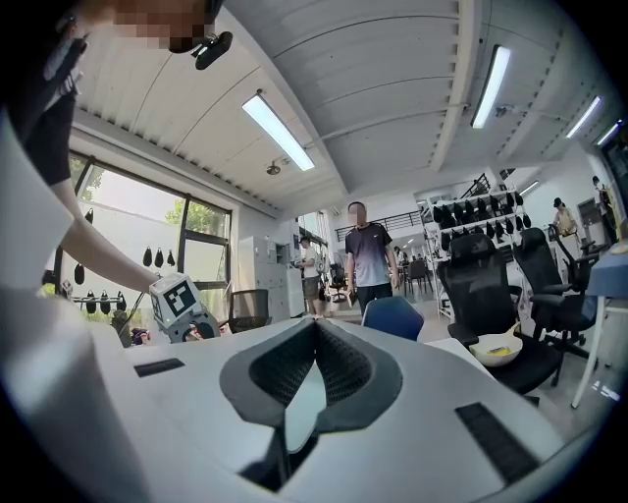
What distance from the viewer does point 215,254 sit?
8.347 ft

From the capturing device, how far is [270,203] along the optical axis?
361.5cm

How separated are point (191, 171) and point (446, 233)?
4125 millimetres

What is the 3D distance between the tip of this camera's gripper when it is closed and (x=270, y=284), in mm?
2707

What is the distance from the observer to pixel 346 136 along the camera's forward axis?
1.83 m

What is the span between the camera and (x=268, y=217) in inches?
144.63

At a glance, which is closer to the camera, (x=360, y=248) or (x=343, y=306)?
(x=360, y=248)

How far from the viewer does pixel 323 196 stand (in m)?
3.35

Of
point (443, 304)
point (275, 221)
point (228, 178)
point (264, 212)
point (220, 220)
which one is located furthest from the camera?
point (275, 221)

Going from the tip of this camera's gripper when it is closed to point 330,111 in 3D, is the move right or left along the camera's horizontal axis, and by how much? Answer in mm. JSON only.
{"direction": "right", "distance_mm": 191}

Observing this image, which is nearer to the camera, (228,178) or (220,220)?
(228,178)

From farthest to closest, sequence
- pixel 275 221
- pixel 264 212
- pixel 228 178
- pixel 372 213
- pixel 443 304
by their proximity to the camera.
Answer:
pixel 372 213 > pixel 275 221 > pixel 264 212 > pixel 228 178 > pixel 443 304

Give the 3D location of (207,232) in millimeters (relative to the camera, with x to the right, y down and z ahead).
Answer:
(-2056, -317, 2461)

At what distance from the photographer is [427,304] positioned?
2439 millimetres

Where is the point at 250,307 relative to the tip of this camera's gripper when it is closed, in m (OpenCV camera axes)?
(-0.763, 0.640, 1.516)

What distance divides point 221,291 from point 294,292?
1507 millimetres

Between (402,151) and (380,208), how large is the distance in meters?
2.48

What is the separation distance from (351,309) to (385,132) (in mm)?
3456

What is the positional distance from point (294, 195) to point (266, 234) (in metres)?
1.15

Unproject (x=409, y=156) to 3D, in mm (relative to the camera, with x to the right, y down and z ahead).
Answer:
(1782, -1740, 2252)

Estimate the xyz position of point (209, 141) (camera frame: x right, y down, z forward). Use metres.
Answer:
(-1.460, -1.478, 1.522)

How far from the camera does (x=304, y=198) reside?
359.1 cm

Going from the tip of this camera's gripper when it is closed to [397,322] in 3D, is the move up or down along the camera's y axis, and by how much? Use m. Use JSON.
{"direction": "down", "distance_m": 0.463}

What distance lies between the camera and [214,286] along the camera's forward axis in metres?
2.40

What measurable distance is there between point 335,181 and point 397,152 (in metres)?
1.37

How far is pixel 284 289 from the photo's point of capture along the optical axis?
294.8cm

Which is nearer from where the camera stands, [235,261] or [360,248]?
[360,248]
